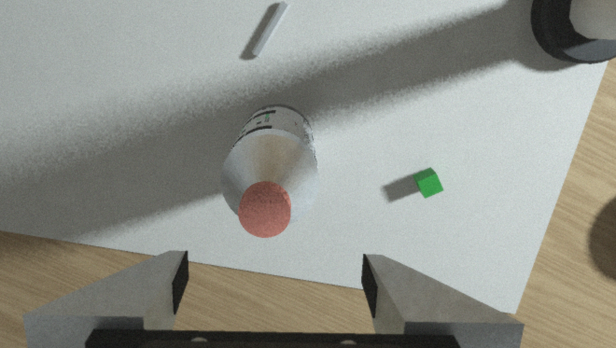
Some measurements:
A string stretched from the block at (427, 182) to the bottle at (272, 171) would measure 19.3 cm.
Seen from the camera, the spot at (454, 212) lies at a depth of 43.9 cm.
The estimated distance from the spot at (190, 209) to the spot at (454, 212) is 25.8 cm.
